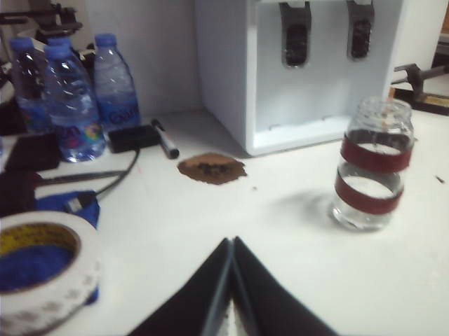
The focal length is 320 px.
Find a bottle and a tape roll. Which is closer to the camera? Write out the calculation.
Bottle: pixel (71, 97), depth ≈ 46.4 cm
Tape roll: pixel (33, 308), depth ≈ 24.8 cm
Comparison: 24.8 < 46.4
Closer: tape roll
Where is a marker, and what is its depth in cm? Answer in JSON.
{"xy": [170, 150], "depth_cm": 50.0}
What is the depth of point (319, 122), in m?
0.543
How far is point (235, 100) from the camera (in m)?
0.488
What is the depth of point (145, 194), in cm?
42.4
